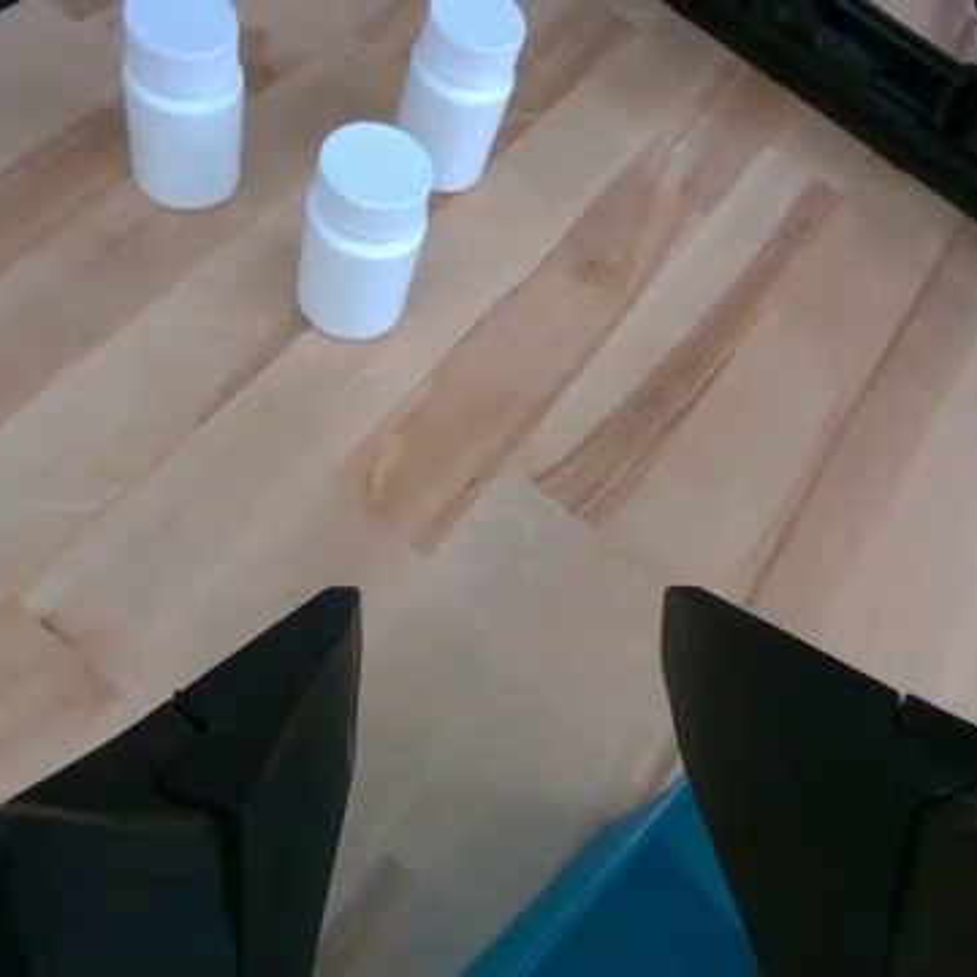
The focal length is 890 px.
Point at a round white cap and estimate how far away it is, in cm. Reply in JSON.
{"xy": [185, 52], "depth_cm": 27.8}
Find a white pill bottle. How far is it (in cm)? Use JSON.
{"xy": [481, 58], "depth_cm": 31.2}
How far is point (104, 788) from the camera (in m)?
0.062
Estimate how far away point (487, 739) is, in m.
0.278
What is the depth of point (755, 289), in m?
0.388
